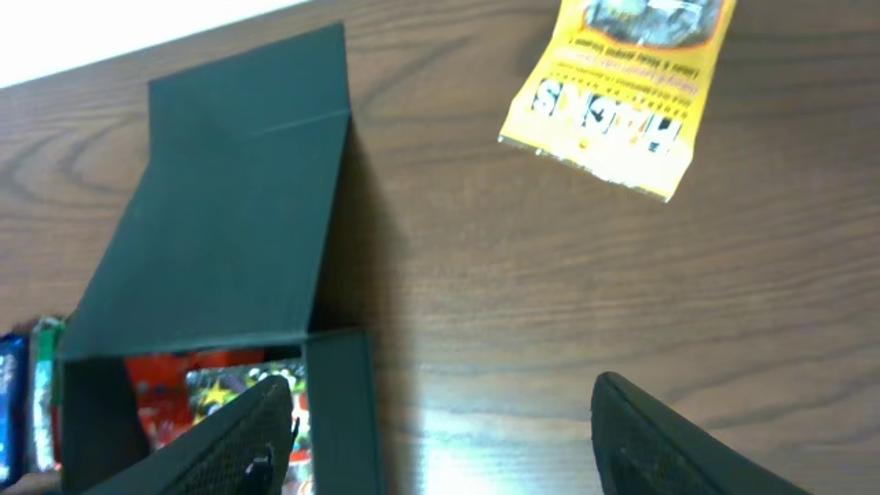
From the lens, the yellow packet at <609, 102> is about 27.1 centimetres away.
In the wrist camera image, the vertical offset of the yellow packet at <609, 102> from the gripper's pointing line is 3.8 centimetres up.
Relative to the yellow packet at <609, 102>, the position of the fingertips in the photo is lower.
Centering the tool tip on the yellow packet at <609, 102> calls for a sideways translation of 10.5 centimetres to the right.
